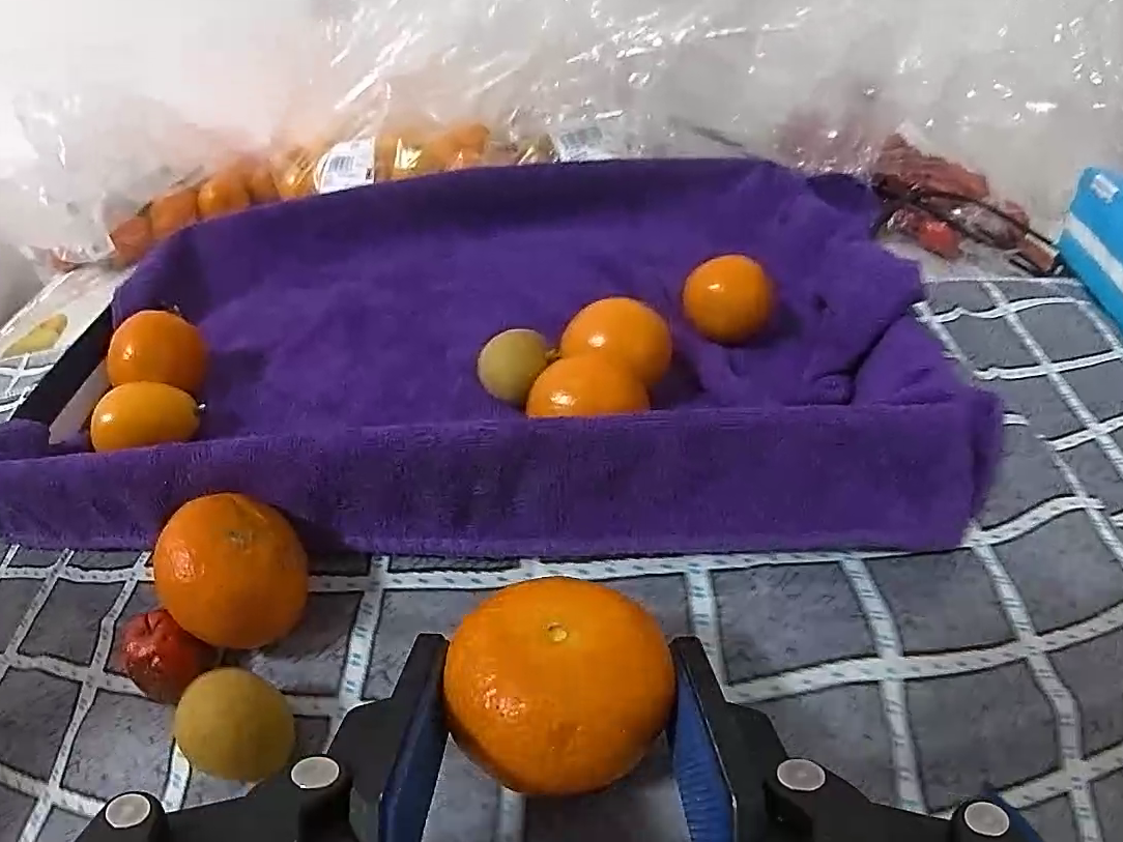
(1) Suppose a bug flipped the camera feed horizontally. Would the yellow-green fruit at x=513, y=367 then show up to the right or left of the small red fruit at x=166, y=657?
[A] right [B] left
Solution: [B] left
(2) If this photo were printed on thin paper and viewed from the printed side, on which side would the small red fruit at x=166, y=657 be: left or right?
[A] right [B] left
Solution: [B] left
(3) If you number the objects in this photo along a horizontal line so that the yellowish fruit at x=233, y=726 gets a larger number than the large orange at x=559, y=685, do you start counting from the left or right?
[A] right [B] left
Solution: [A] right
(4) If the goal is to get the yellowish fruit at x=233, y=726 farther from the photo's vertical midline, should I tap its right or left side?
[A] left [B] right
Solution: [B] right
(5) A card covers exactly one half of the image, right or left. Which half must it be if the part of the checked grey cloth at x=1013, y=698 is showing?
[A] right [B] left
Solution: [B] left
